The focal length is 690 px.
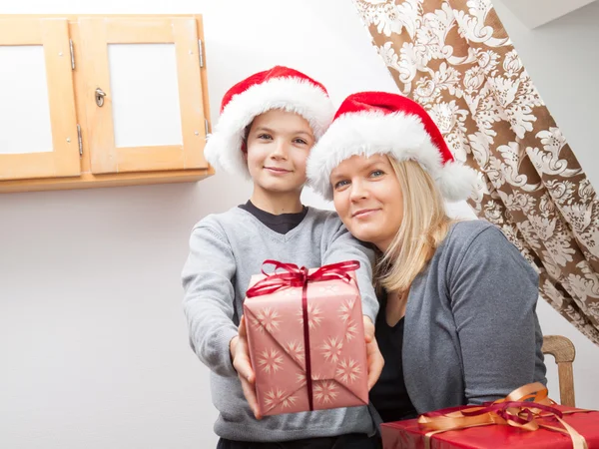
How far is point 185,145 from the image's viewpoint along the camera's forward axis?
197cm

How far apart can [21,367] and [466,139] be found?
148 centimetres

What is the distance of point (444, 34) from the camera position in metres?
1.63

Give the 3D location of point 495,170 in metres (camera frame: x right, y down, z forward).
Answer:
(0.50, -0.14, 1.75)

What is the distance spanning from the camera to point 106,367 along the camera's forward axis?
2.15m

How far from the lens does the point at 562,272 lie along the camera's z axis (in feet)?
6.32

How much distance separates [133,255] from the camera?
217 cm

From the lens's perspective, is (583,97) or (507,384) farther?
(583,97)

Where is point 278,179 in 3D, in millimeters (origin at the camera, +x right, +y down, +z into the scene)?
(-44, -92, 1394)

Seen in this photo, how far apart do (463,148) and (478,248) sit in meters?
0.61

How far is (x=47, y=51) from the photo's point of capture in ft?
6.21

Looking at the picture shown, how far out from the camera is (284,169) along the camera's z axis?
4.58 ft

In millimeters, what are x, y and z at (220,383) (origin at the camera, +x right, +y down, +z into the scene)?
(-154, 309, 1331)

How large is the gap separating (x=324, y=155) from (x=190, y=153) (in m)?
0.73

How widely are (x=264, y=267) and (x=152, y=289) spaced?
0.94 m

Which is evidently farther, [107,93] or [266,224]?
[107,93]

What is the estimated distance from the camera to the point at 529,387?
1061 mm

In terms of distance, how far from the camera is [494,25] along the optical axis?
153 cm

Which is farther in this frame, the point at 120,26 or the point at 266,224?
the point at 120,26

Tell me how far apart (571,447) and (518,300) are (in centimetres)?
34

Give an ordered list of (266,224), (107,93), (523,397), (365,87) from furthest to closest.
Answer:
(365,87) > (107,93) > (266,224) > (523,397)

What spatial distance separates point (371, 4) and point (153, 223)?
0.97 meters

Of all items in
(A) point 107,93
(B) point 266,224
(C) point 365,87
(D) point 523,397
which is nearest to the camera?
(D) point 523,397
